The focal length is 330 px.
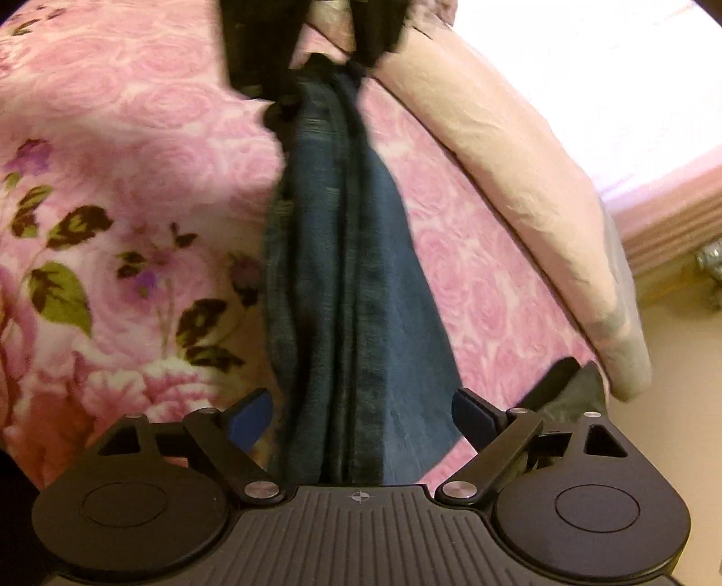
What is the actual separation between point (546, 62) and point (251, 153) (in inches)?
65.01

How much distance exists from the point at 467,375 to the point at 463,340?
1.96 inches

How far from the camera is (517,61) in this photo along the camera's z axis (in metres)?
1.16

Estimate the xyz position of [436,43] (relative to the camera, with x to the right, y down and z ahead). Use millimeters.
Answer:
(225, -713, 662)

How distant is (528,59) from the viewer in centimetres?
112.2

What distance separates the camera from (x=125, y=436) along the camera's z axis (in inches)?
2.81

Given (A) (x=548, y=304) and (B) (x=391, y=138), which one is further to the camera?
(A) (x=548, y=304)

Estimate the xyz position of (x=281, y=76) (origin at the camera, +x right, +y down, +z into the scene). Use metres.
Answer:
(-0.034, -0.112, 0.130)

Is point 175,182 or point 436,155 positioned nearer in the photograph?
point 175,182

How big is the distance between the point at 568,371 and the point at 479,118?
1.839 ft

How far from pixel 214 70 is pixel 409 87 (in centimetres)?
37.9

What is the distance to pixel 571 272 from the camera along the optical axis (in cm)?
63.0

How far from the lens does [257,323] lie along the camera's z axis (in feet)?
0.98

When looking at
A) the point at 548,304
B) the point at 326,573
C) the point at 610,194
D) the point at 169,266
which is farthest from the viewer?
the point at 610,194

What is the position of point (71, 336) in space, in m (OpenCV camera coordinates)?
(-0.228, 0.022, 0.199)

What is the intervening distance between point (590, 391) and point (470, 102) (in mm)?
653

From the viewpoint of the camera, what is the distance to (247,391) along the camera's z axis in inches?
10.81

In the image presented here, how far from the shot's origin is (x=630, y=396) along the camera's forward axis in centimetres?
71.9

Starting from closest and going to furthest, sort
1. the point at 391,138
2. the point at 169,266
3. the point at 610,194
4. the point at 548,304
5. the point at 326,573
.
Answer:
the point at 326,573
the point at 169,266
the point at 391,138
the point at 548,304
the point at 610,194

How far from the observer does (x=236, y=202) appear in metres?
0.33

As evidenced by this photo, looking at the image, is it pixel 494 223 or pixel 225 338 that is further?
pixel 494 223

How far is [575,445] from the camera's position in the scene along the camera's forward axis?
66 mm

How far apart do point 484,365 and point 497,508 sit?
44.7cm
